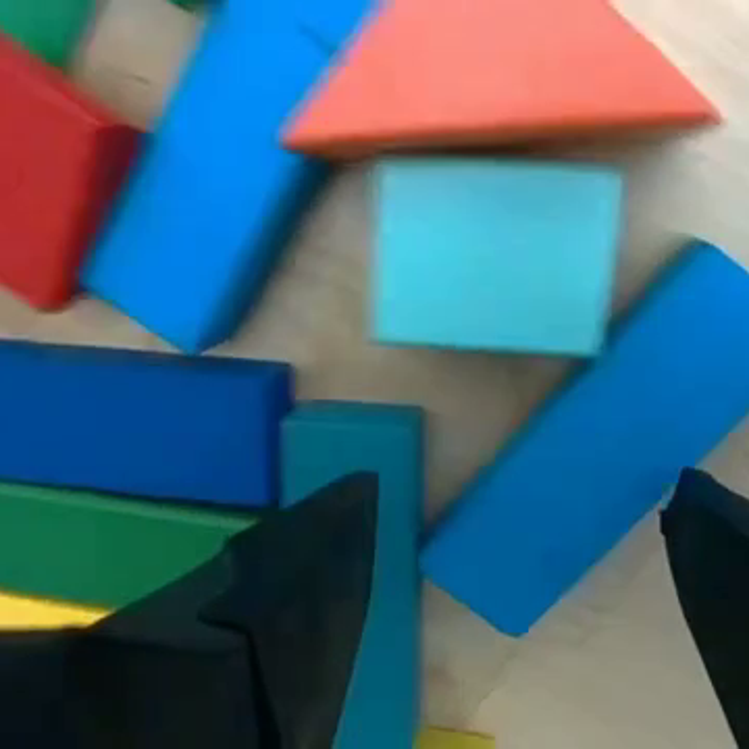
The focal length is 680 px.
Were the photo reflected across its vertical midline, where would the long green block at pixel (80, 548) end up, right or left?
Right.
If this camera image were flipped horizontally twice, which side of the long green block at pixel (80, 548) would the blue block at pixel (708, 344) be on: right or left?
Right.
If the picture were flipped upside down, would the long green block at pixel (80, 548) be above the blue block at pixel (708, 344)?
Yes.
